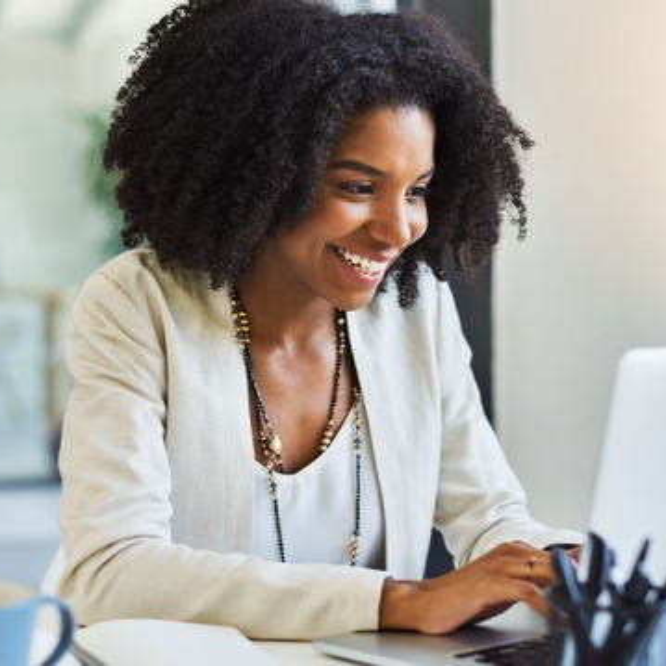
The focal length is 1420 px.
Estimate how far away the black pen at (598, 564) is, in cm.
88.8
